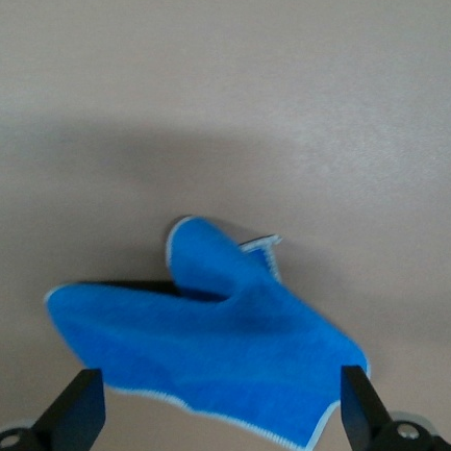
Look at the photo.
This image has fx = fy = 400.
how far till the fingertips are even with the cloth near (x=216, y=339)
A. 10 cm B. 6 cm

A

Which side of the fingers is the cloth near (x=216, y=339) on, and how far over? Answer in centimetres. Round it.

left: 1 cm

